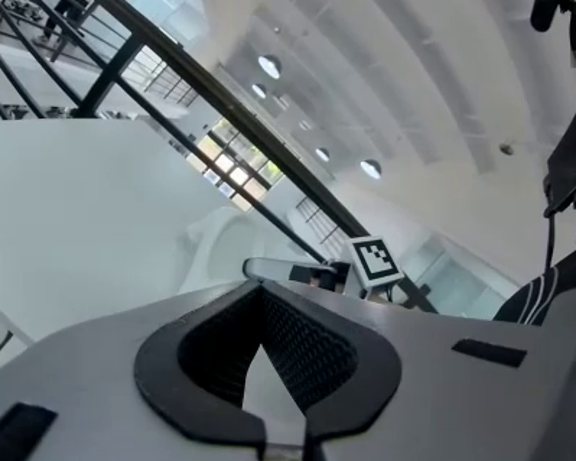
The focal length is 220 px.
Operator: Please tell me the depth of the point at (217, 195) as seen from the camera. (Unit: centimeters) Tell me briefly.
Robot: Looking through the camera, the point at (217, 195) is about 65.1 centimeters away.
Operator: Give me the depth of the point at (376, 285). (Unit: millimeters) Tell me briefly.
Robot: Measured from the camera, the point at (376, 285) is 259 millimeters away.
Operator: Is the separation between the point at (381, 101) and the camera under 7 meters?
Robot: yes
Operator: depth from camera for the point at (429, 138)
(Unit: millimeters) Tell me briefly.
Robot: The depth of the point at (429, 138) is 4027 millimeters.
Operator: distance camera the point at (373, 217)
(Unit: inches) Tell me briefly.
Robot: Looking through the camera, the point at (373, 217) is about 226.0 inches away.
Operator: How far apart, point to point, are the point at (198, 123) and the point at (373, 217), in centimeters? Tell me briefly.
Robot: Going straight from the point at (198, 123) to the point at (373, 217) covers 577.8 centimeters.
